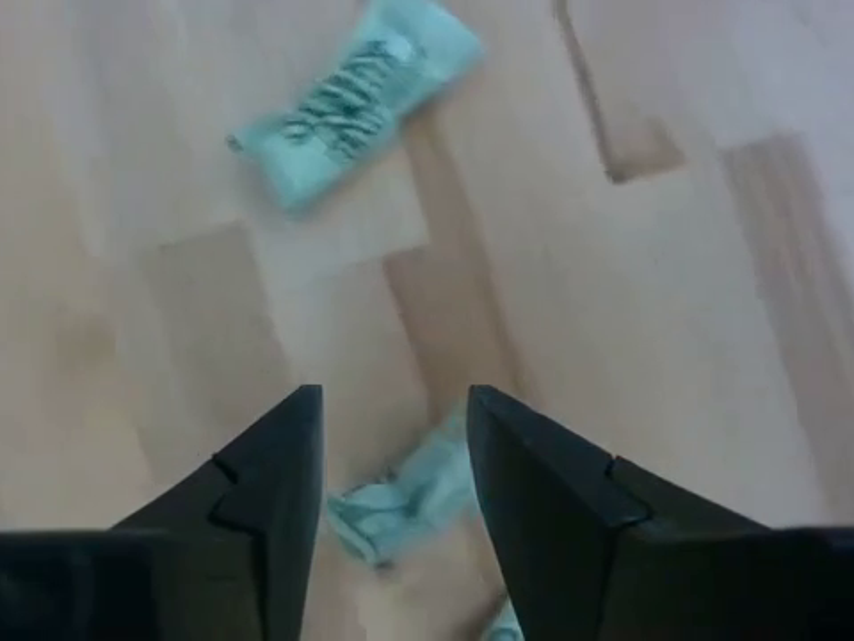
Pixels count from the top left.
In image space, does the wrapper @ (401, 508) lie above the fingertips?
no

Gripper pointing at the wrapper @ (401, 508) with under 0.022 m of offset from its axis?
no

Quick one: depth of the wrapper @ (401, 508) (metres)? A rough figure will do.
0.14

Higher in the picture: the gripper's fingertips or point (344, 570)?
the gripper's fingertips

